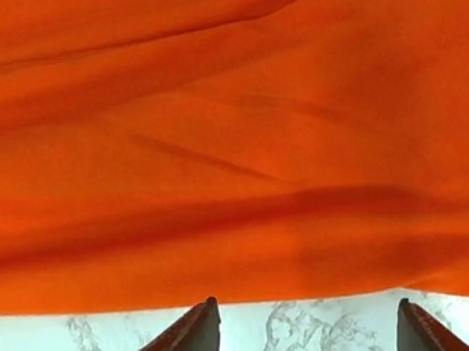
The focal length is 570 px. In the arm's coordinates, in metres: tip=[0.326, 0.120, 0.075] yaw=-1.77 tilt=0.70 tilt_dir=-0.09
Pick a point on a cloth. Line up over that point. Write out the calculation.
Cloth: pixel (134, 96)
Spot straight below the gripper: (322, 270)
Gap right in the image ≈ -0.062 m
Gap up in the image ≈ 0.060 m
Image right, in the arm's axes = (cos(yaw), sin(yaw)) = (cos(-1.77), sin(-1.77)) = (-0.198, -0.980)
Image up, in the arm's axes = (-sin(yaw), cos(yaw)) = (0.980, -0.198)
Move = gap right × image right + gap up × image up = -0.062 × (-0.198, -0.980) + 0.060 × (0.980, -0.198) = (0.071, 0.049) m
New position = tip + move = (0.326, 0.120) + (0.071, 0.049) = (0.397, 0.169) m
Distance to move = √(0.071² + 0.049²) = 0.086 m
Lined up before moving (within 0.02 m)? 0.086 ≥ 0.02, so no
